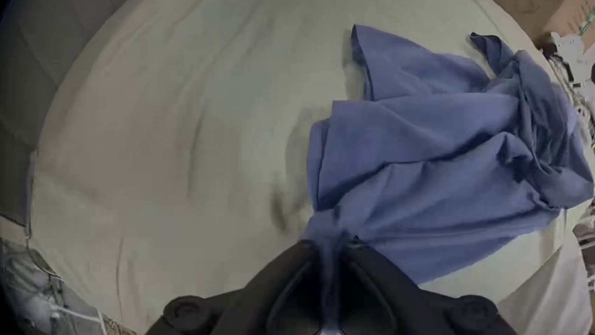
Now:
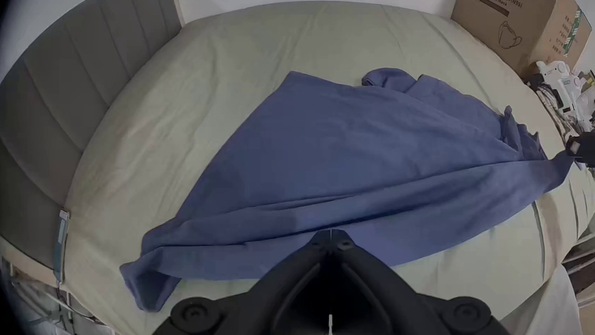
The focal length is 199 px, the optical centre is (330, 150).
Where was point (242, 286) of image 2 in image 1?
[201, 206]
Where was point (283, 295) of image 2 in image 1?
on the gripper
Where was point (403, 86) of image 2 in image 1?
moved
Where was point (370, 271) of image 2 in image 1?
on the gripper
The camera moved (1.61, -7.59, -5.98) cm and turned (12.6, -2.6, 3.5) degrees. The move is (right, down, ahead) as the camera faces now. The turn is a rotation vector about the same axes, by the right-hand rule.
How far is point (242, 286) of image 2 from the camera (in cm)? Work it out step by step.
Same point in image 1: (201, 206)
Lens distortion: too large to triangulate
Depth: about 15.8 cm
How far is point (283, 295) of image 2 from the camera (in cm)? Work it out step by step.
Same point in image 1: it moves with the camera, so can't triangulate
Depth: about 5.7 cm
